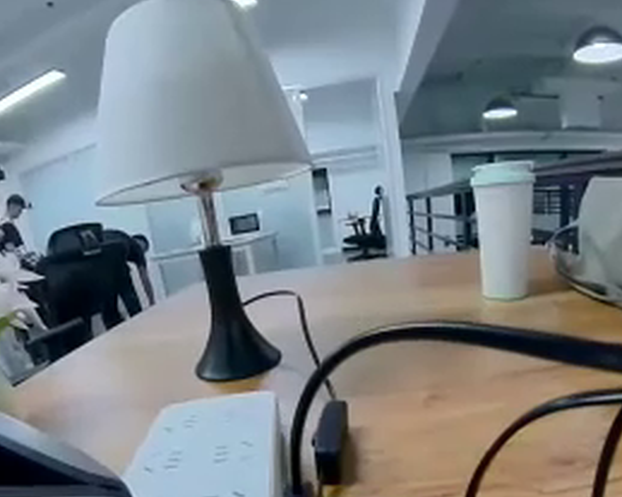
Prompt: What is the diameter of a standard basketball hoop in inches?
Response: A standard basketball hoop is 18 inches in diameter.

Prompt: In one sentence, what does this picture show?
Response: The picture shows a desk in an office with a lamp, a lidded cup, a power strip and some black cables on it.

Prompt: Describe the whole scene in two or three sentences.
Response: A table lamp with a white shade and black base stands on a wooden desk, with a white power strip, black cables and a white cup with a pale green lid around it. Behind the desk is a bright office with black chairs, a railing and hanging ceiling lamps. A couple of people can be seen in the background on the left.

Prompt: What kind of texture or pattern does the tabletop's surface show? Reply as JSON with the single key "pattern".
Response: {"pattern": "wood grain"}

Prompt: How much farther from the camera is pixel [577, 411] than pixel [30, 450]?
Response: approx. 0.087 metres

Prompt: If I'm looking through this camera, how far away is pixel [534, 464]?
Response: approx. 0.165 metres

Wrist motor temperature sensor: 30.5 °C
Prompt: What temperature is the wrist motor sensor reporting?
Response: 30.5 °C

